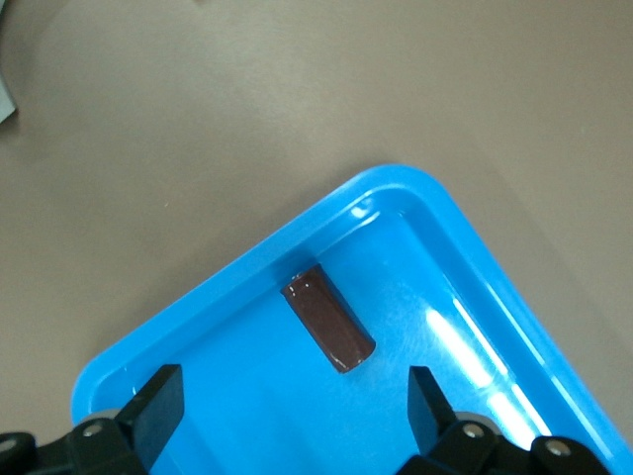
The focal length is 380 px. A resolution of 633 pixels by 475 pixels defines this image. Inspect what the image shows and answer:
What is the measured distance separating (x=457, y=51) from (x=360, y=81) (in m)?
0.064

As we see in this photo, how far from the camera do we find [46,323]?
10.39 inches

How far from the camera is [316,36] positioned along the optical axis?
252 mm

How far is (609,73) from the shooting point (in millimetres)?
236

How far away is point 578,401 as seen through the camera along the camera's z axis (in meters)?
0.203

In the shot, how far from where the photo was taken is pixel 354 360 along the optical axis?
21.6 cm

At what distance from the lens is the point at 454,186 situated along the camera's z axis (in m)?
0.243

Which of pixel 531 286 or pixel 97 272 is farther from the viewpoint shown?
pixel 97 272

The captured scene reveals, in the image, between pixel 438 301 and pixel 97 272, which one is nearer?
pixel 438 301

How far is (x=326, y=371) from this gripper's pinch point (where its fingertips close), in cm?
8.5

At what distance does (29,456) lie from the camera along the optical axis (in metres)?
0.098

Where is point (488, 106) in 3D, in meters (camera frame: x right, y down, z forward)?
(0.107, -0.086, 0.242)

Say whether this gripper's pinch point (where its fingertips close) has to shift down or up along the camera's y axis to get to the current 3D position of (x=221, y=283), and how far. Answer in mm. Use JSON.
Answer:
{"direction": "up", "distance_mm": 38}

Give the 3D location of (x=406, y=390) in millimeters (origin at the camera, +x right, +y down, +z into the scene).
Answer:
(54, 94, 241)

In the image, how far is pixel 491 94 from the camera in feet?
0.793

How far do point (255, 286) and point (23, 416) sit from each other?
7.61 inches

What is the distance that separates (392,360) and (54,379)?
23.1 cm

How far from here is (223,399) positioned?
0.824 feet

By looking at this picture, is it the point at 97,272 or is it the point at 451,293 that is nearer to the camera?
the point at 451,293

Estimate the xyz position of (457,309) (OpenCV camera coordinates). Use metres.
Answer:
(0.086, 0.042, 0.239)

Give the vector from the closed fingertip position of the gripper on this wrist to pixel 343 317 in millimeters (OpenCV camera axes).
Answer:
(24, -19, 56)

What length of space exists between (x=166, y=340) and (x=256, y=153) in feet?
0.429

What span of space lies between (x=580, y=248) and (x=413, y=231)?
0.337 ft

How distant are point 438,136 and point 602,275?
0.435ft

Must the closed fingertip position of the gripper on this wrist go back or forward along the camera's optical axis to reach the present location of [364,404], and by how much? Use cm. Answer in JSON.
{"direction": "forward", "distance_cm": 7.9}
